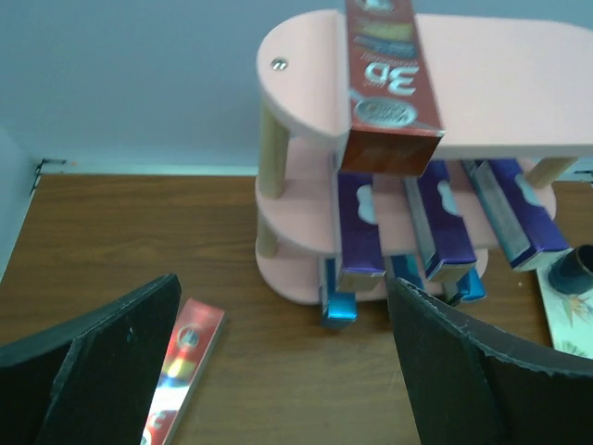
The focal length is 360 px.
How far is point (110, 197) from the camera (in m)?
0.622
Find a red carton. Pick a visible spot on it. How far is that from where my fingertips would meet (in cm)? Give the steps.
Where the fingertips would meet: pixel (282, 285), depth ≈ 14.8 cm
Red carton: pixel (396, 132), depth ≈ 20.6 cm
Ahead = object depth - fingertip depth = 20.6 - 14.8 = 5.8 cm
Right of the fingertips ≈ 6.2 cm
Down from the fingertips ≈ -7.8 cm
Distance = √(ahead² + right² + down²) = √(5.8² + 6.2² + (-7.8)²) = 11.5 cm
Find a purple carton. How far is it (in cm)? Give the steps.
Position in the image: (447, 254)
Edges: (415, 229), (461, 216)
Size in the image = √((461 - 415)² + (229 - 216)²) = 48 px
True size ≈ 5.0 cm
Distance = focal length · true size / size in the image = 360 · 5.0 / 48 = 37.5 cm
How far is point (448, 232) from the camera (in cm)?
37.1
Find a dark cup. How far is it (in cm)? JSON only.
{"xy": [571, 273], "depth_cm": 58.0}
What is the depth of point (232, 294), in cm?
55.9
